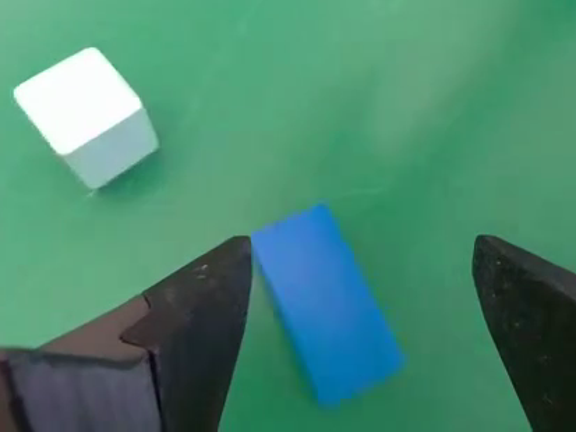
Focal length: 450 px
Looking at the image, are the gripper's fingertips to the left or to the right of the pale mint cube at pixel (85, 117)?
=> Right.
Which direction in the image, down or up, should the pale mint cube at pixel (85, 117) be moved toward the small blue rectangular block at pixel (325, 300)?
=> Down.
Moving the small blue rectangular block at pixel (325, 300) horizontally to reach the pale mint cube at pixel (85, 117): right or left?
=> Left.
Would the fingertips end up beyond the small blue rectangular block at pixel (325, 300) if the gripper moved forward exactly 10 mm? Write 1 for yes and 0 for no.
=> 0
